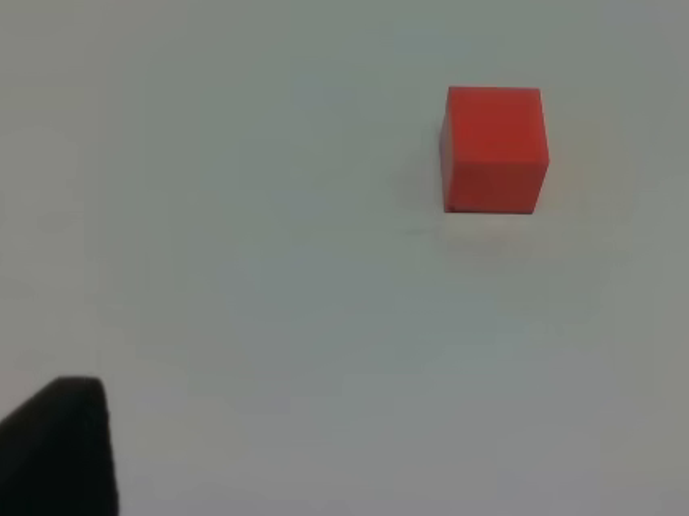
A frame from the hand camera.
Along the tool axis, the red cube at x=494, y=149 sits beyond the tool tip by 24.4 cm.
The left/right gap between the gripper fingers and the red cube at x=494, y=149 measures 3.3 cm to the right.
